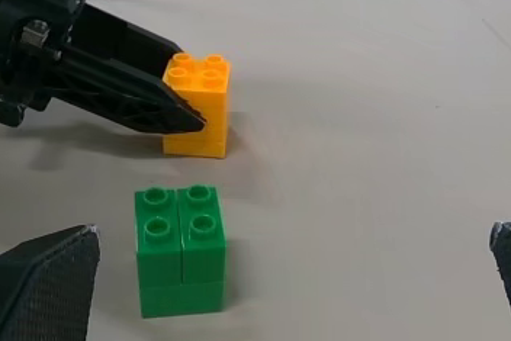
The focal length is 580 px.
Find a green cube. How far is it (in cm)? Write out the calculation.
Pixel: (154, 203)
Edges: (155, 187), (160, 286)
Size in the image = √((160 - 155)² + (286 - 187)²) = 99 px
Actual size ≈ 3.5 cm
Depth = focal length × actual size / size in the image = 580 × 3.5 / 99 = 20.5 cm
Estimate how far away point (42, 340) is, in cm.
7.5
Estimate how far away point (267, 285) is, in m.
0.23
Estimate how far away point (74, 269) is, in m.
0.09
